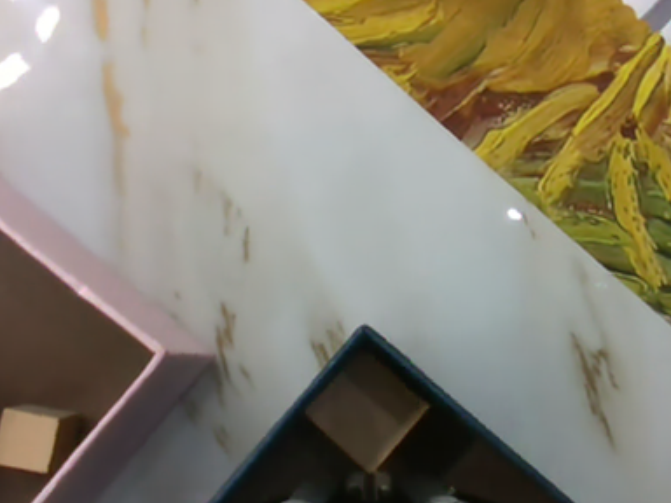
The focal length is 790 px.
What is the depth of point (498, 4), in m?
0.312
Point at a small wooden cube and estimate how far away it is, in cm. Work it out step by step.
Pixel: (41, 432)
Edges: (31, 470), (44, 407)
Size in pixels = √((44 - 31)² + (470 - 407)²) = 64 px
Real size ≈ 2.1 cm
Depth = focal length × real size / size in pixels = 790 × 2.1 / 64 = 25.9 cm
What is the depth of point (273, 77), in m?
0.309
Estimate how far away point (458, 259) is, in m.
0.302
